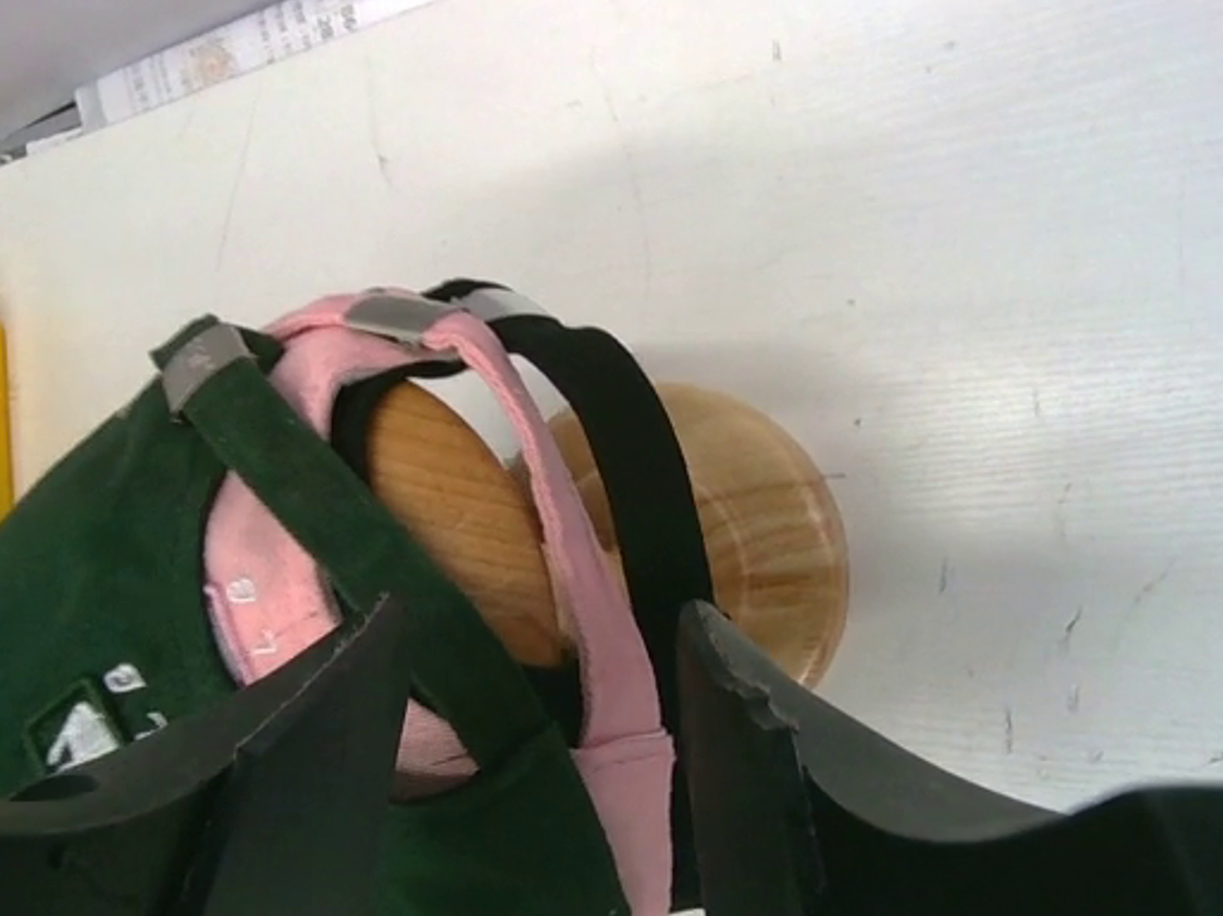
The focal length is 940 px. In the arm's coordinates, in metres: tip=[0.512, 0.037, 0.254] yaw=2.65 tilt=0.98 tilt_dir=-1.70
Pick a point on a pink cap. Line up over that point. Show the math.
Pink cap: at (592, 602)
Where the gripper would land: (657, 602)
Offset right in the image ≈ -0.009 m
Offset up in the image ≈ 0.001 m
Image right, in the arm's axes = (cos(yaw), sin(yaw)) = (cos(2.65), sin(2.65)) = (-0.882, 0.472)
Image up, in the arm's axes = (-sin(yaw), cos(yaw)) = (-0.472, -0.882)
Move = offset right × image right + offset up × image up = -0.009 × (-0.882, 0.472) + 0.001 × (-0.472, -0.882) = (0.007, -0.005) m
Goal = tip + move = (0.512, 0.037) + (0.007, -0.005) = (0.519, 0.032) m
Length of the move = √(0.007² + (-0.005)²) = 0.009 m
Lined up before moving (within 0.02 m)? 0.009 < 0.02, so yes
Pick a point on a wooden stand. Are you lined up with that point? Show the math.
Wooden stand: at (771, 530)
Where the gripper would land: (657, 602)
Offset right in the image ≈ -0.025 m, ignoring height (the point only appears right of the landing spot because of the viewpoint)
Offset up in the image ≈ 0.014 m
Image right, in the arm's axes = (cos(yaw), sin(yaw)) = (cos(2.65), sin(2.65)) = (-0.882, 0.472)
Image up, in the arm's axes = (-sin(yaw), cos(yaw)) = (-0.472, -0.882)
Move = offset right × image right + offset up × image up = -0.025 × (-0.882, 0.472) + 0.014 × (-0.472, -0.882) = (0.015, -0.024) m
Goal = tip + move = (0.512, 0.037) + (0.015, -0.024) = (0.527, 0.013) m
Length of the move = √(0.015² + (-0.024)²) = 0.028 m
Lined up (within 0.02 m)? 0.028 ≥ 0.02, so no
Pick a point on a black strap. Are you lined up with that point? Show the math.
Black strap: at (640, 471)
Where the gripper would land: (657, 602)
Offset right in the image ≈ -0.002 m
Offset up in the image ≈ 0.026 m
Image right, in the arm's axes = (cos(yaw), sin(yaw)) = (cos(2.65), sin(2.65)) = (-0.882, 0.472)
Image up, in the arm's axes = (-sin(yaw), cos(yaw)) = (-0.472, -0.882)
Move = offset right × image right + offset up × image up = -0.002 × (-0.882, 0.472) + 0.026 × (-0.472, -0.882) = (-0.011, -0.024) m
Goal = tip + move = (0.512, 0.037) + (-0.011, -0.024) = (0.501, 0.013) m
Length of the move = √((-0.011)² + (-0.024)²) = 0.026 m
Lined up (within 0.02 m)? 0.026 ≥ 0.02, so no
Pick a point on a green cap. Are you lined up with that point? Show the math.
Green cap: at (413, 888)
Where the gripper would land: (657, 602)
Offset right in the image ≈ -0.027 m
Offset up in the image ≈ -0.049 m
Image right, in the arm's axes = (cos(yaw), sin(yaw)) = (cos(2.65), sin(2.65)) = (-0.882, 0.472)
Image up, in the arm's axes = (-sin(yaw), cos(yaw)) = (-0.472, -0.882)
Move = offset right × image right + offset up × image up = -0.027 × (-0.882, 0.472) + (-0.049) × (-0.472, -0.882) = (0.047, 0.030) m
Goal = tip + move = (0.512, 0.037) + (0.047, 0.030) = (0.559, 0.067) m
Length of the move = √(0.047² + 0.030²) = 0.056 m
Lined up (within 0.02 m)? 0.056 ≥ 0.02, so no
